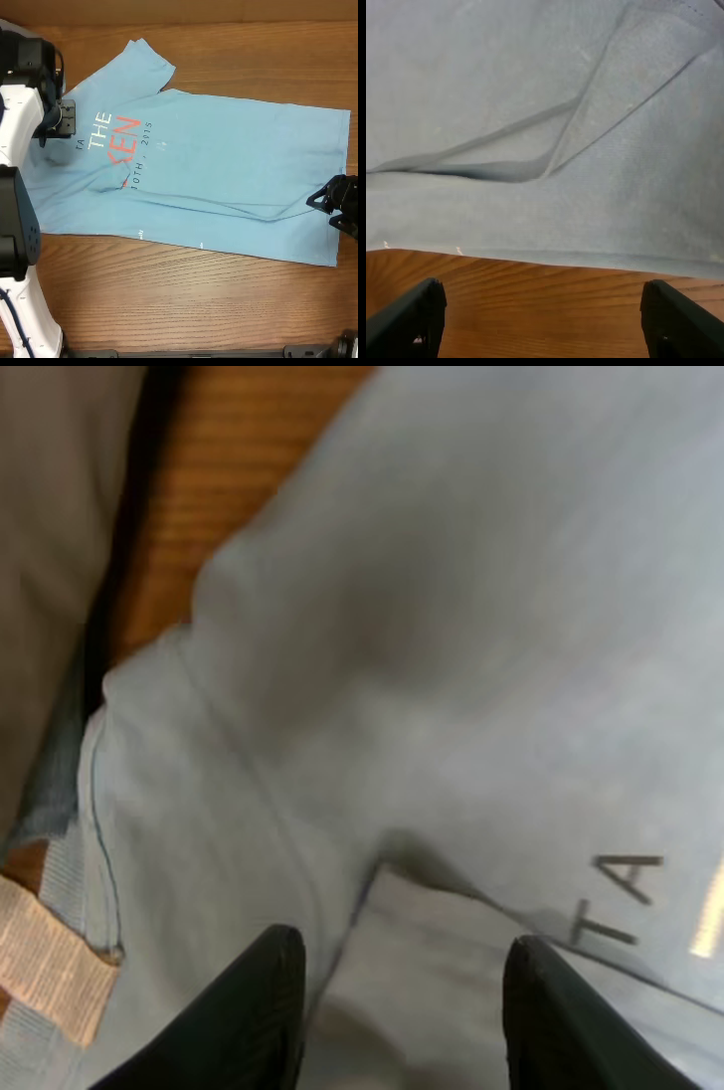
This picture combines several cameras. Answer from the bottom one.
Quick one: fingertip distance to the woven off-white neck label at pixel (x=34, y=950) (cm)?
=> The distance from the fingertips to the woven off-white neck label at pixel (x=34, y=950) is 12.0 cm.
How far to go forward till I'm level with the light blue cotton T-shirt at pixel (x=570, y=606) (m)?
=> Along where the gripper points, the separation between its tips and the light blue cotton T-shirt at pixel (x=570, y=606) is 0.060 m.
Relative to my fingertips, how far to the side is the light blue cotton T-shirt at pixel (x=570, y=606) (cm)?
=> The left/right displacement of the light blue cotton T-shirt at pixel (x=570, y=606) relative to the tool tip is 3.4 cm right.
